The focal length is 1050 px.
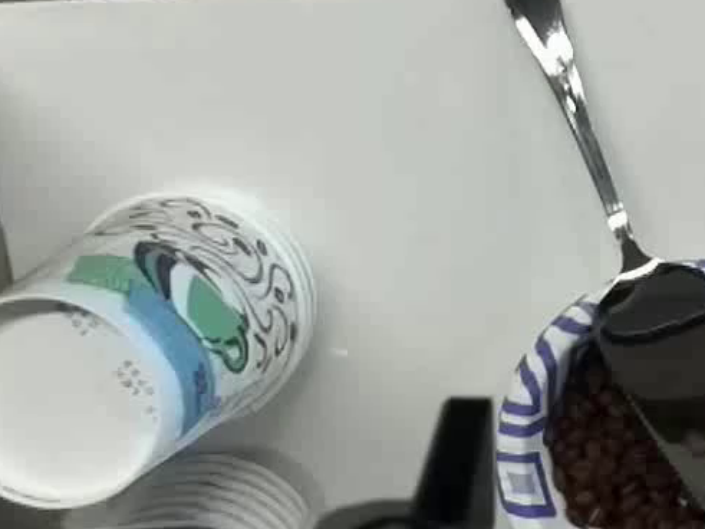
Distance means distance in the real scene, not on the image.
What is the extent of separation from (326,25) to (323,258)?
8.6cm

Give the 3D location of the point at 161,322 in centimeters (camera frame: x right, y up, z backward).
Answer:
(-5.2, -1.7, -31.3)

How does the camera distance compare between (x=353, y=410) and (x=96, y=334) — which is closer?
(x=96, y=334)

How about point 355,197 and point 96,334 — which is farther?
point 355,197

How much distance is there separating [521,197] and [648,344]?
0.261 feet

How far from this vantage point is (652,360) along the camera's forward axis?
356mm

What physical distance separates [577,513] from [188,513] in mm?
143

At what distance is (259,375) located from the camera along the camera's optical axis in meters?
0.36

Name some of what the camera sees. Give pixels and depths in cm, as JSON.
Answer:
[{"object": "patterned paper bowl", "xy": [544, 516], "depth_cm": 38.8}, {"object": "metal server", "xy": [575, 107], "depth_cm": 38.8}]

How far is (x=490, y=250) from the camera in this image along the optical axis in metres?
0.41

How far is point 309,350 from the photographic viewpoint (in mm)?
420

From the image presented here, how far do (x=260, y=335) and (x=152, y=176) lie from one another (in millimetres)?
96

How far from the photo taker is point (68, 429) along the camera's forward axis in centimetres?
30.7

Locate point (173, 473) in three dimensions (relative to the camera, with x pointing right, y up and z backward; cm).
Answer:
(-6.8, -8.2, -43.0)

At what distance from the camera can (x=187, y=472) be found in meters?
0.42

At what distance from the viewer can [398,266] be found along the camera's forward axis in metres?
0.41

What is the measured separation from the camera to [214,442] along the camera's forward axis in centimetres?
43.4
